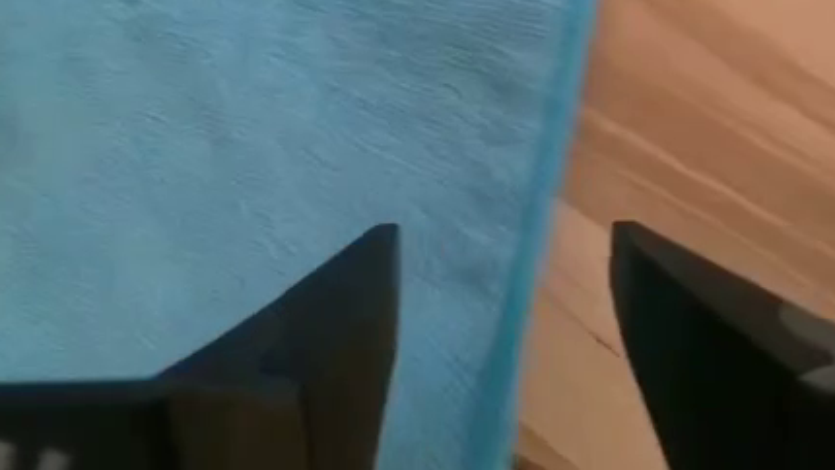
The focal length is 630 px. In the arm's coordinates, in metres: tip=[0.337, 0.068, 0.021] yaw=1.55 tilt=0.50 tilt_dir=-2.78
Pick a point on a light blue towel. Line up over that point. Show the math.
Light blue towel: pixel (171, 45)
Spot straight below the gripper: (523, 239)
Gap right in the image ≈ -0.087 m
Gap up in the image ≈ 0.047 m
Image right, in the arm's axes = (cos(yaw), sin(yaw)) = (cos(1.55), sin(1.55)) = (0.021, 1.000)
Image up, in the arm's axes = (-sin(yaw), cos(yaw)) = (-1.000, 0.021)
Move = gap right * image right + gap up * image up = -0.087 * (0.021, 1.000) + 0.047 * (-1.000, 0.021) = (-0.049, -0.086) m
Target = tip + move = (0.337, 0.068) + (-0.049, -0.086) = (0.288, -0.018) m
Distance to move = sqrt((-0.049)^2 + (-0.086)^2) = 0.099 m
Lined up before the move (within 0.02 m)? 0.099 >= 0.02, so no
